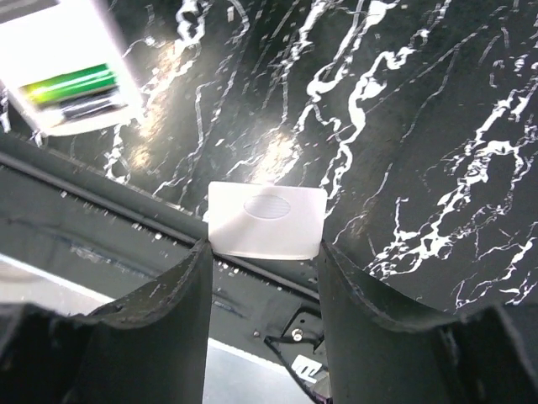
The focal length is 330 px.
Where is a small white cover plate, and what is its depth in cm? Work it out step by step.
Pixel: (266, 220)
Opposite edges: (207, 218), (323, 225)
Size in the image = √((323 - 207)² + (225 - 218)²) = 116 px
Actual size ≈ 5.0 cm
Depth = focal length × actual size / size in the image = 330 × 5.0 / 116 = 14.2 cm
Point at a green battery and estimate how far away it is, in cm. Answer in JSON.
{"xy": [71, 84], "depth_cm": 14.5}
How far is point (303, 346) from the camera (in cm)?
42.3
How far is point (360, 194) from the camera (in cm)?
34.6
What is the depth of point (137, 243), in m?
0.390
